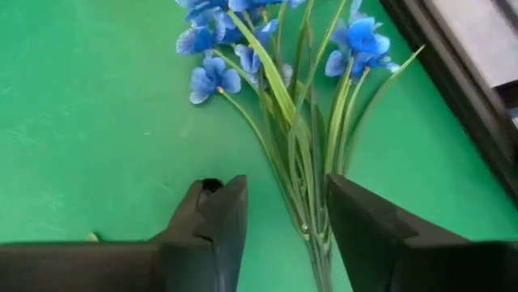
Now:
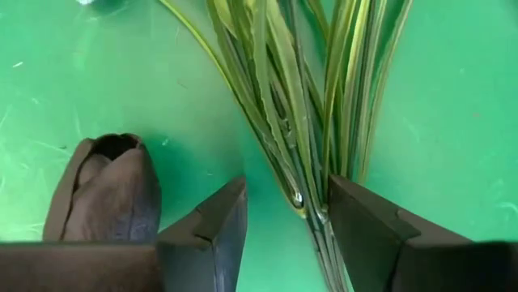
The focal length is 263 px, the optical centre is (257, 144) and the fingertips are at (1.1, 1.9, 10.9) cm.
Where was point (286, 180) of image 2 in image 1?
[298, 215]
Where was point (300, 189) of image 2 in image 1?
[306, 221]
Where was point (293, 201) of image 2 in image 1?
[301, 229]
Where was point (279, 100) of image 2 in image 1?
[298, 168]
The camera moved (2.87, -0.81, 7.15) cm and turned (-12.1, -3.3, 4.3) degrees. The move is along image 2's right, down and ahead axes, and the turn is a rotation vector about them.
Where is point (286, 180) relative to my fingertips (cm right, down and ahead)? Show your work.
Same point in image 1: (298, 215)
Lens distortion: small
Without the rotation = (298, 215) rotated by (12.1, 3.3, -4.3) degrees = (315, 155)
Shift in x = 315 - 286 = 29 px
Pixels from centre = 315 - 257 = 58 px
Depth = (focal length · move right - pixels from centre · move ahead) / shift = (263 · 2.87 - 58 · 7.15) / 29 = (754.81 - 414.7) / 29 = 340.11 / 29 = 11.7 cm
Right of the camera = (x - centre x) · depth / focal length = (286 - 257) · 11.7 / 263 = 1.3 cm
Down from the camera = (y - centre y) · depth / focal length = (180 - 144) · 11.7 / 263 = 1.6 cm
Offset = (right, down, depth) - fingertips = (1.3, 1.6, 11.7) - (1.1, 1.9, 10.9) = (0.2, -0.3, 0.8) cm
Between the fingers? maybe
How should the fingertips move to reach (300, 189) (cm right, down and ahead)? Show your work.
Same point in image 1: (306, 221)
Lens distortion: small
Without the rotation = (306, 221) rotated by (12.1, 3.3, -4.3) degrees = (323, 160)
Shift in y = 160 - 189 = -29 px
Pixels from centre = 160 - 144 = 16 px
Depth = (focal length · move down - pixels from centre · move ahead) / shift = (263 · (-0.81) - 16 · 7.15) / (-29) = (-213.03 - 114.4) / (-29) = -327.43 / (-29) = 11.3 cm
Right of the camera = (x - centre x) · depth / focal length = (300 - 257) · 11.3 / 263 = 1.8 cm
Down from the camera = (y - centre y) · depth / focal length = (189 - 144) · 11.3 / 263 = 1.9 cm
Offset = (right, down, depth) - fingertips = (1.8, 1.9, 11.3) - (1.1, 1.9, 10.9) = (0.7, 0.0, 0.4) cm
Between the fingers? yes
